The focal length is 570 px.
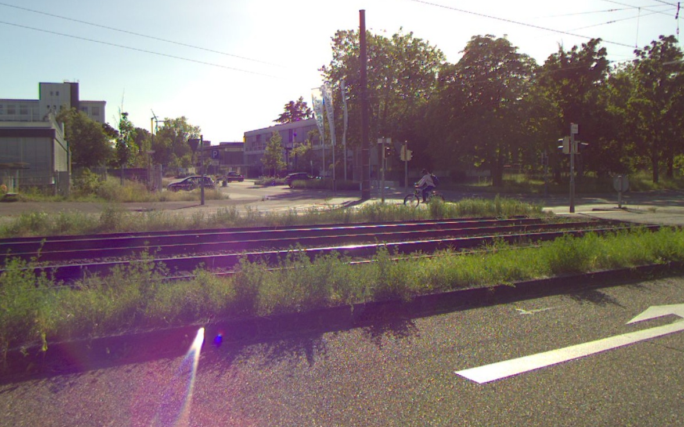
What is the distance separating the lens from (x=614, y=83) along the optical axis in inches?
1920

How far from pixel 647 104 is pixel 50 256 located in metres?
55.9

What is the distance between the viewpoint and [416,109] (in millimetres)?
59263

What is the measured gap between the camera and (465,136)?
46468 mm

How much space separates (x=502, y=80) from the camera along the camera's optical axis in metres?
47.9

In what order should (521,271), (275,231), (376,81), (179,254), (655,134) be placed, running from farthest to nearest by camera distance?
(376,81) → (655,134) → (275,231) → (179,254) → (521,271)

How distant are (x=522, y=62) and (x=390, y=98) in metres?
18.0

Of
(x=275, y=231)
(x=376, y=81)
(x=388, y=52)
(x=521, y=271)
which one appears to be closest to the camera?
(x=521, y=271)

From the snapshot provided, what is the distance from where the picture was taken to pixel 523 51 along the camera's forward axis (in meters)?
49.4

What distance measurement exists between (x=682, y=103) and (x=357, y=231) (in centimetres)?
5151

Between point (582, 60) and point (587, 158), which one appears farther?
point (587, 158)

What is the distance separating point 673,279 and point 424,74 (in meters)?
53.9

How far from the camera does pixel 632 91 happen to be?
54541 millimetres

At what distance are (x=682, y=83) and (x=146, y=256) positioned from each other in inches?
2327

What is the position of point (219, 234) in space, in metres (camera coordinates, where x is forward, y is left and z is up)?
(12.27, 2.66, -0.43)

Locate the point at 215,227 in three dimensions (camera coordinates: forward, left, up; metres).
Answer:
(13.09, 2.95, -0.32)

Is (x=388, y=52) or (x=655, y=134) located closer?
(x=655, y=134)

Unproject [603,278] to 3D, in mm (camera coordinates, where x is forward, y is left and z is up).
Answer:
(8141, -3440, -806)

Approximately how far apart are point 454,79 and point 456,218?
34158mm

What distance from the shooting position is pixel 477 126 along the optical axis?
46683mm

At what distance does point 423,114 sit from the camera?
167 feet

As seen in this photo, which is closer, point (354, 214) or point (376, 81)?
point (354, 214)

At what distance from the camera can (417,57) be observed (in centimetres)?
6205
